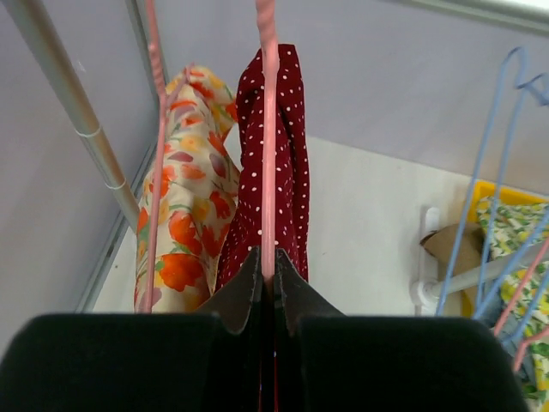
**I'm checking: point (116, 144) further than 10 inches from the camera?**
Yes

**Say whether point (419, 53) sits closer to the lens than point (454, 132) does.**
Yes

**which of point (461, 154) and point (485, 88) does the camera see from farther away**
Point (461, 154)

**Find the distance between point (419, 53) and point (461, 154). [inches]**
11.2 inches

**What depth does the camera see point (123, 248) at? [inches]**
24.0 inches

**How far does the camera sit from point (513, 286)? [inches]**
20.9 inches

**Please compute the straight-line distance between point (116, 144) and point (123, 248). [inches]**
7.4 inches

